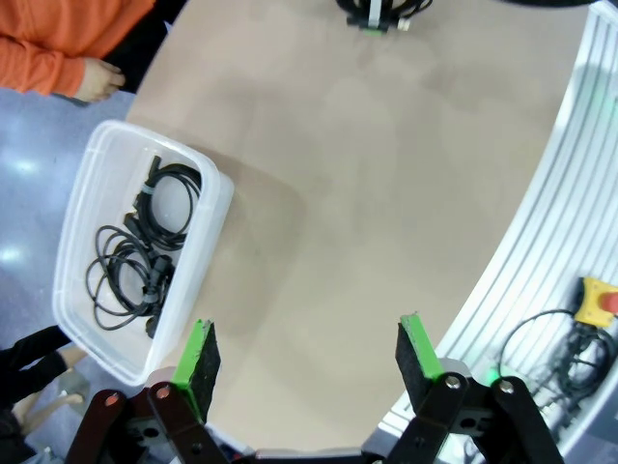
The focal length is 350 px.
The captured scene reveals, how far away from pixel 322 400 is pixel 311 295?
0.543ft

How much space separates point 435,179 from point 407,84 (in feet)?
0.431

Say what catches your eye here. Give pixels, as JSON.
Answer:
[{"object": "clear plastic bin", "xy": [217, 208]}]

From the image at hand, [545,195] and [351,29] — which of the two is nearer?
[351,29]

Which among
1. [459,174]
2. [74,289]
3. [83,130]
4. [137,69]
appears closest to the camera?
[459,174]

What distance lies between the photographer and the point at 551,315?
535 mm

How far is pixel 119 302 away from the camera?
49.8cm

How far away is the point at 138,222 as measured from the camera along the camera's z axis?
487 mm

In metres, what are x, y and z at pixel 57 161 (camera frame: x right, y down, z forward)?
(-1.487, -0.458, 1.669)

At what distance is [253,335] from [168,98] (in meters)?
0.390

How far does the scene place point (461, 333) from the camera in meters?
0.574

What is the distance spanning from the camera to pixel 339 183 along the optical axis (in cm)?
45.1

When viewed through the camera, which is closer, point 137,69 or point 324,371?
point 324,371

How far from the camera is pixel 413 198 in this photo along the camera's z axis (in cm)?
43.3

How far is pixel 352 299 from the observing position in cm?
46.2

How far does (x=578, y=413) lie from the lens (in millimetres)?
501

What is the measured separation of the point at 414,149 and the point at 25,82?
665 millimetres

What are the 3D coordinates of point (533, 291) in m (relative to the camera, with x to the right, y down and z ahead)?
(0.409, 0.095, 0.540)
